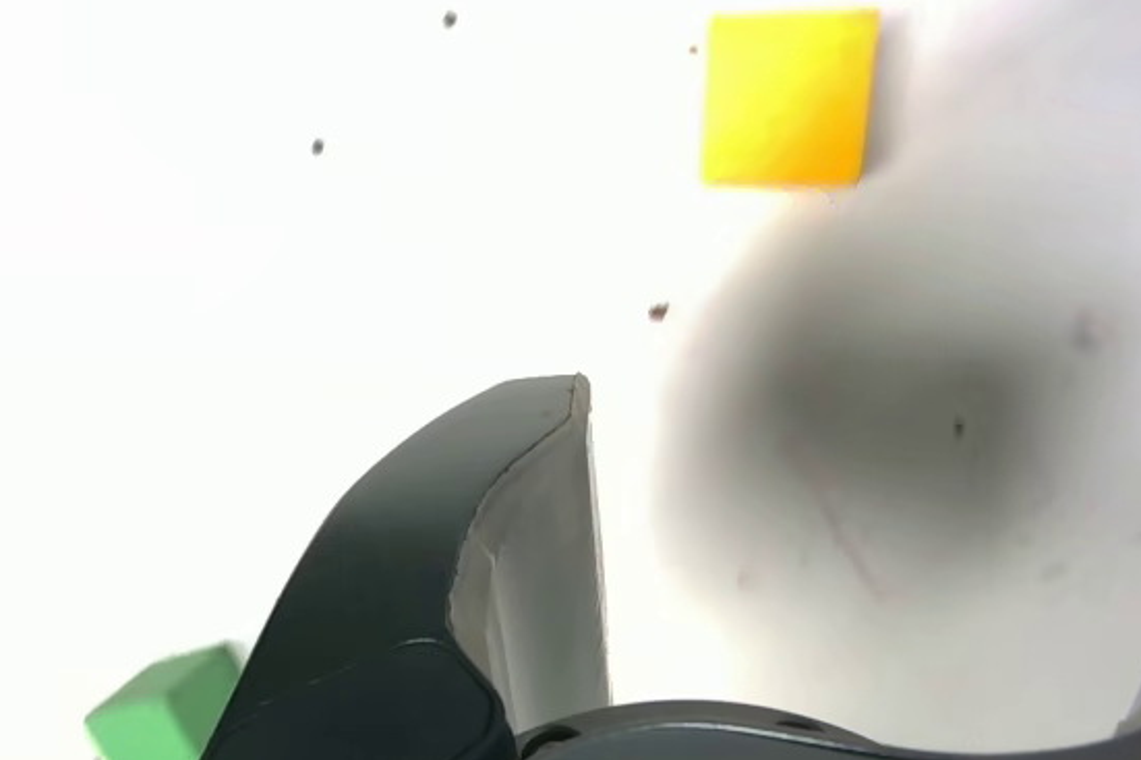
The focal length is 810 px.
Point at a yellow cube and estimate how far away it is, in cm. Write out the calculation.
Position in the image: (792, 98)
Opposite edges: (786, 188), (794, 10)
Size in pixels = √((794 − 786)² + (188 − 10)²) = 178 px
True size ≈ 4.1 cm
Depth = focal length × true size / size in pixels = 810 × 4.1 / 178 = 18.7 cm
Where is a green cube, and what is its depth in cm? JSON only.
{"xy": [160, 719], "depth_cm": 29.5}
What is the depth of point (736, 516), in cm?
27.2
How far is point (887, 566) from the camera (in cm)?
26.8
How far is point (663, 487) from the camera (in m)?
0.273
